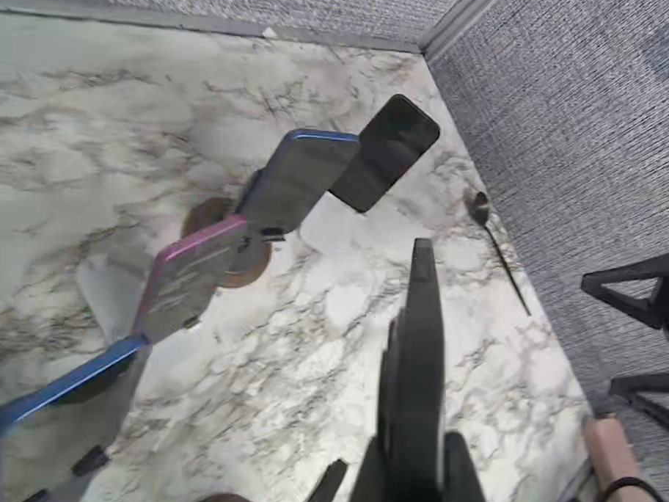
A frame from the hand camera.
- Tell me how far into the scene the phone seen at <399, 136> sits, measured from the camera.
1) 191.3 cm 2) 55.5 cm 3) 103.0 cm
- 2
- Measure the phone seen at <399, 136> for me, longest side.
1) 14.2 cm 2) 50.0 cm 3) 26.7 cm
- 1
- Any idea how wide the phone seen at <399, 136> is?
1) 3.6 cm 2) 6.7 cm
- 2
